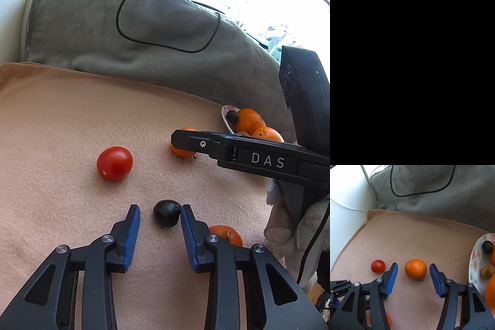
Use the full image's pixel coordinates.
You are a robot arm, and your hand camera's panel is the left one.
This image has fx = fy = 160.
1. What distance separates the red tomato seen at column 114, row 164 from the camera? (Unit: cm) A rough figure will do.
12 centimetres
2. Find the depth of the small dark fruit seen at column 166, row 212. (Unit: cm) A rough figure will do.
12 centimetres
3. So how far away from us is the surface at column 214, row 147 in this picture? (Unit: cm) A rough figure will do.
12 centimetres
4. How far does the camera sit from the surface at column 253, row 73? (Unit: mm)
240 millimetres
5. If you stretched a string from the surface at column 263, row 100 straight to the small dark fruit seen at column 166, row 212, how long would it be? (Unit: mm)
361 millimetres
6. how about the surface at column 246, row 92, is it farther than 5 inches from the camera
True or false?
true
